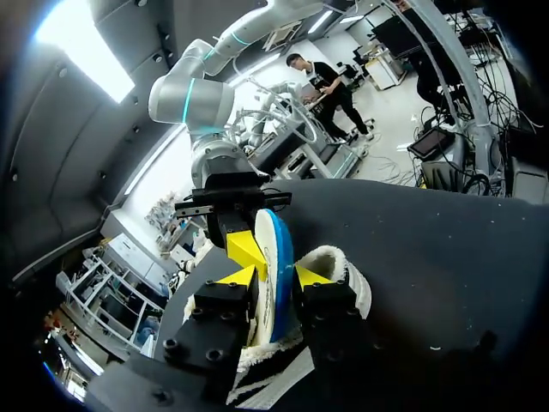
What's the distance from my viewpoint to the spot at (126, 160)?
11.0 ft

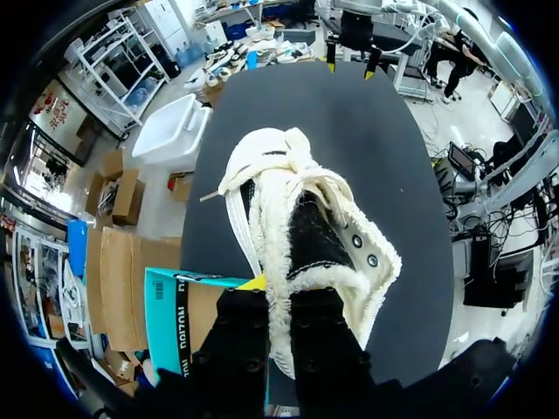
What's the distance from my viewpoint to the shoebox near (170, 309)?
1.0 ft

